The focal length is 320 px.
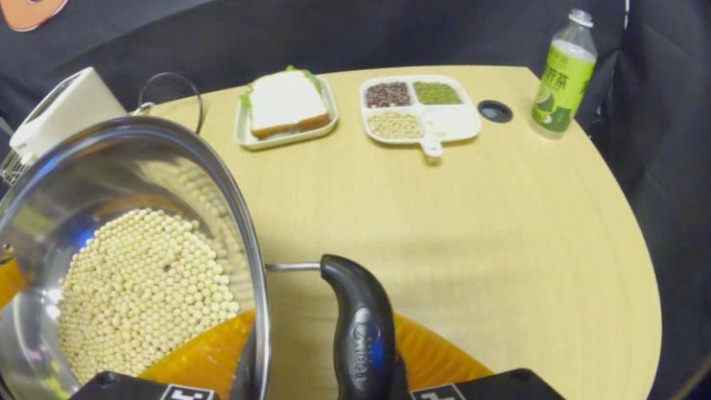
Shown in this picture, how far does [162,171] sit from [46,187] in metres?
0.120

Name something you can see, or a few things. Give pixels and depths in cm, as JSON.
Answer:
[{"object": "table", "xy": [461, 223], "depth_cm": 31.8}]

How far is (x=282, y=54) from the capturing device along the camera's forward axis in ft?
1.889

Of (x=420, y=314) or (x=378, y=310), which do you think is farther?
(x=420, y=314)

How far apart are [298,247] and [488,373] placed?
0.259 metres

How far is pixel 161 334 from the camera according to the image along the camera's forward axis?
0.491 ft

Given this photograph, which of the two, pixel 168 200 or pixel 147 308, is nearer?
pixel 147 308

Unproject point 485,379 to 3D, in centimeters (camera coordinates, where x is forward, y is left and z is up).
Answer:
(7.1, -4.0, -5.9)

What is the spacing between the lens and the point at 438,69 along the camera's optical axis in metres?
0.513

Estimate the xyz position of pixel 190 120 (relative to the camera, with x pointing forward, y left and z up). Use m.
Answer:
(0.476, 0.289, 0.162)

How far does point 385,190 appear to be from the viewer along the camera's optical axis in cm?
35.3

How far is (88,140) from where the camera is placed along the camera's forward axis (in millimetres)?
153

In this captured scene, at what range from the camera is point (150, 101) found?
0.530 m

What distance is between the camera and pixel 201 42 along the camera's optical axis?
0.508 metres

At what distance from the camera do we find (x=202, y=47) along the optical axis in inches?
20.40

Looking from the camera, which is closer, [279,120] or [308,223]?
[308,223]

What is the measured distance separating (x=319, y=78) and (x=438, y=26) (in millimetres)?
311

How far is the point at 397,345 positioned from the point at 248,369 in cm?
5.4
